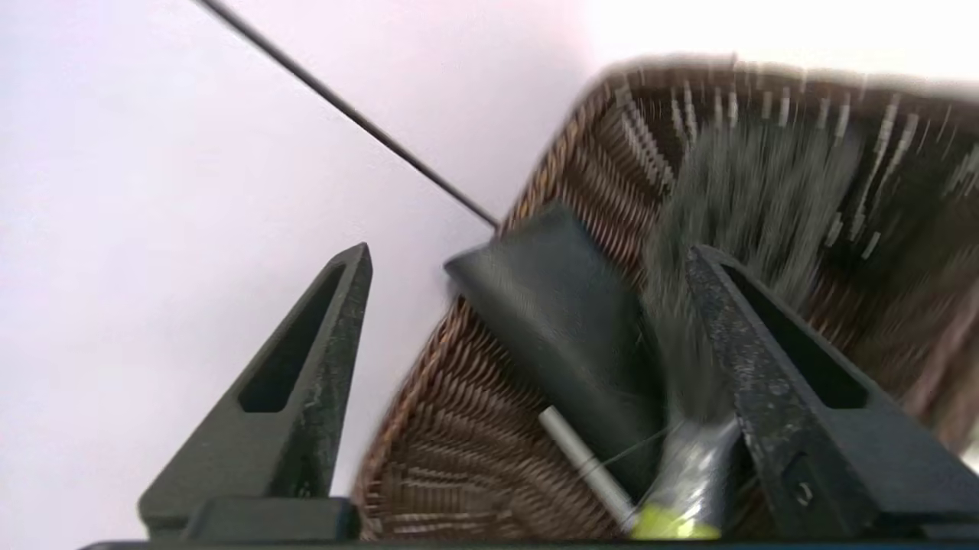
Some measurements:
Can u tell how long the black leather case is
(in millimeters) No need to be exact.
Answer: It measures roughly 113 mm.
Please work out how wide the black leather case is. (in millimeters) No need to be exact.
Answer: I'd estimate 67 mm.
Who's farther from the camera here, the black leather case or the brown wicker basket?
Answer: The brown wicker basket is the more distant one.
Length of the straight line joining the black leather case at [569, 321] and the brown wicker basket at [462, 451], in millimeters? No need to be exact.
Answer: About 120 mm, straight-line.
